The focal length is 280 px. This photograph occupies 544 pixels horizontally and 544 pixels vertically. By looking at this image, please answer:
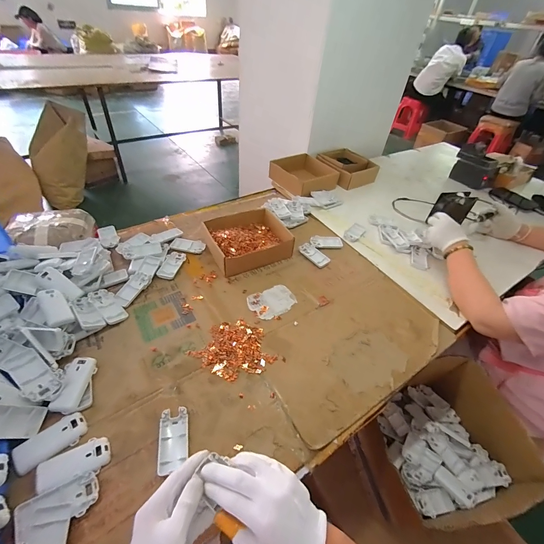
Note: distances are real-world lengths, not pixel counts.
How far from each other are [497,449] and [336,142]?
3.713 ft

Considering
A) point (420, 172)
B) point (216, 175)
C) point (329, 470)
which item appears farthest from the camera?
point (216, 175)

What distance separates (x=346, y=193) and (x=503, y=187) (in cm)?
67.6

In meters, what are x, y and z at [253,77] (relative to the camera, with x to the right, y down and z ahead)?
(-0.084, -0.887, 1.280)

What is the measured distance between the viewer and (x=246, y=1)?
107.4 centimetres

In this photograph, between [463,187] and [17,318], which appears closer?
[17,318]

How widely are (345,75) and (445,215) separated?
643 millimetres

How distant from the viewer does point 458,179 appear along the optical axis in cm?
117.6

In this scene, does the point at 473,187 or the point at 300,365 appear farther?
the point at 473,187

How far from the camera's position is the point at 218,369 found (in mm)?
552

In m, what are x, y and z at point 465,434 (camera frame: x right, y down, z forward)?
(0.532, 0.448, 0.785)

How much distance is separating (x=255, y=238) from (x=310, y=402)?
44.8cm

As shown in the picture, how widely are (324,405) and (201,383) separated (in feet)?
0.771

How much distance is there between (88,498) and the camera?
15.91 inches

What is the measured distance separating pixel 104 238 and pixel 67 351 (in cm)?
34.9

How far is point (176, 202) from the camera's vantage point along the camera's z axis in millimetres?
2241

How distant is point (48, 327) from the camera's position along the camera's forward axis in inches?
21.00

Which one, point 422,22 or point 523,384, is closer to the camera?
point 523,384

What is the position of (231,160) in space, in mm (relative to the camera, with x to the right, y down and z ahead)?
(-394, -1087, 2742)

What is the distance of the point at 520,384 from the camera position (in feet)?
2.396

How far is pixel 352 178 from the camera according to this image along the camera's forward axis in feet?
3.461

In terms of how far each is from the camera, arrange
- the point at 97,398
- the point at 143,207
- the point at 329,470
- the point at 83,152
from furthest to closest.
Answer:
the point at 143,207 → the point at 83,152 → the point at 329,470 → the point at 97,398

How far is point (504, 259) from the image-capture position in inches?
34.12
